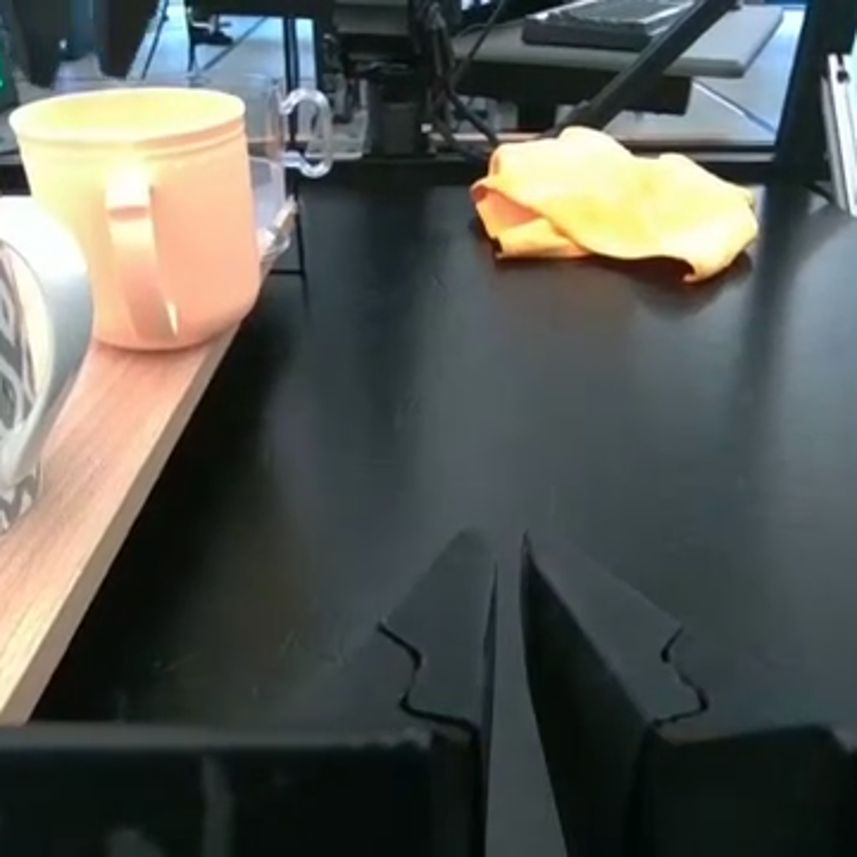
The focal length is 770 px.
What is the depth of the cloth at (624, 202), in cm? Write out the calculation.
Physical span ≈ 20.4 cm
Edges: (475, 183), (756, 219)
Apparent span = √((756 - 475)² + (219 - 183)²) = 283 px
Distance from the camera = focal length · physical span / apparent span = 770 · 20.4 / 283 = 55.5 cm
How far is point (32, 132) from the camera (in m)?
0.259
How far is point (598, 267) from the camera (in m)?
0.528
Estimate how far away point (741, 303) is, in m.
0.482
